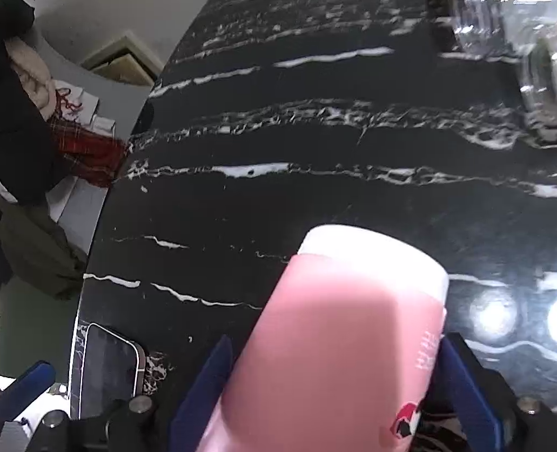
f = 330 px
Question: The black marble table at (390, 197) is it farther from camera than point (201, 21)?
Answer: no

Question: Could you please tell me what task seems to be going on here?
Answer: A gripper seems to be grasping or handling a pink object with a white top at a table.

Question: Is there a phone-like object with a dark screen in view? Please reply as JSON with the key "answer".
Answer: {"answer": "yes"}

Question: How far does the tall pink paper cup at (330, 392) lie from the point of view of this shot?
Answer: 8.7 centimeters

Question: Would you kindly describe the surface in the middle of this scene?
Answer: It is a glossy black surface with white marble-like veins.

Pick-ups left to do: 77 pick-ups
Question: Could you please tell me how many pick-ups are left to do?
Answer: 77 pick-ups

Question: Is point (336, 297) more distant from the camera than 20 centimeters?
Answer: no

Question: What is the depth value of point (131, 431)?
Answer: 6.5 centimeters

